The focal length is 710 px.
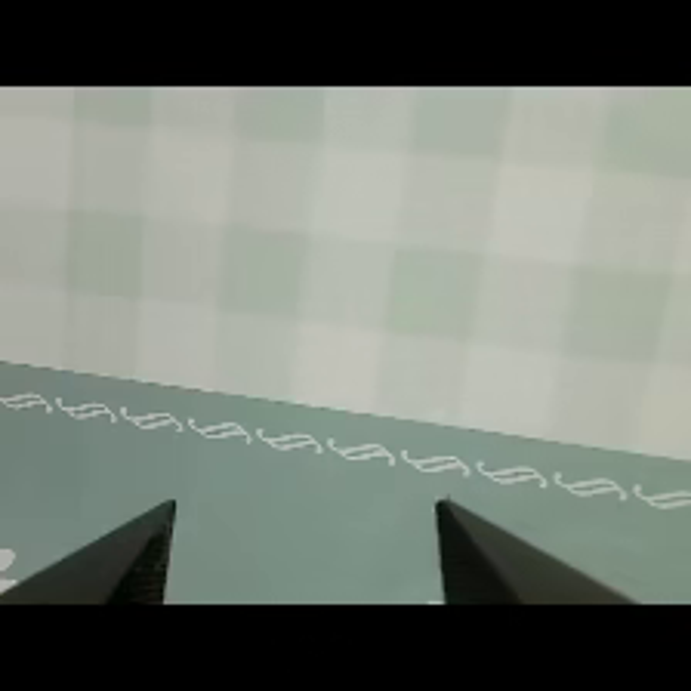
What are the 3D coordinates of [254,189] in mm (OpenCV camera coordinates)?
(-21, -90, 327)

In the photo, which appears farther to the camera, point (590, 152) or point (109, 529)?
point (109, 529)

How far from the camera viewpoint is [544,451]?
32.6cm

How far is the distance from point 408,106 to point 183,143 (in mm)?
104

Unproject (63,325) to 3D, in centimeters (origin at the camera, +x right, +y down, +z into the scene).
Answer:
(-11.8, -3.0, 35.4)

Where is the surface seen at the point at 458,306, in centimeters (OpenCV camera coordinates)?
(7.2, -3.5, 32.1)

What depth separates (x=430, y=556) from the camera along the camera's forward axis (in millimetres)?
342

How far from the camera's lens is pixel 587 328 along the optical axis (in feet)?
1.03

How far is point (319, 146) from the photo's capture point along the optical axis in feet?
1.05

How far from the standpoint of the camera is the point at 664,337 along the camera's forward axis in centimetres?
30.9

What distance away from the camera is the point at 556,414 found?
322mm

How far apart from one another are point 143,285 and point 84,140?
0.239 ft

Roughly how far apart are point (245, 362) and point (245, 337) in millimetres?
12

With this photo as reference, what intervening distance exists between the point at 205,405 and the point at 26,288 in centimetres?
10.8

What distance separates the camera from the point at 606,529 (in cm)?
32.6

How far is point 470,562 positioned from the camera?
0.559ft

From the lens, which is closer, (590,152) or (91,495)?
(590,152)

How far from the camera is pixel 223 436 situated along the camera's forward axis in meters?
0.35

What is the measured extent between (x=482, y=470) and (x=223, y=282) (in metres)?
0.15

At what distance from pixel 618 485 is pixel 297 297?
170 millimetres
